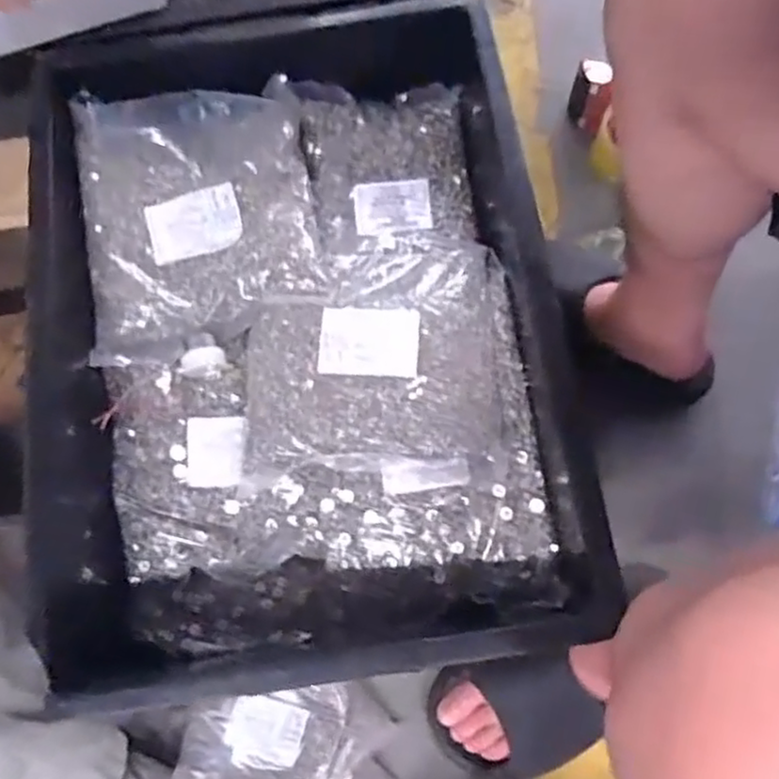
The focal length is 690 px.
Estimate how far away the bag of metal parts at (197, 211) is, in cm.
53.2
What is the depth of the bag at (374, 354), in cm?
50.2
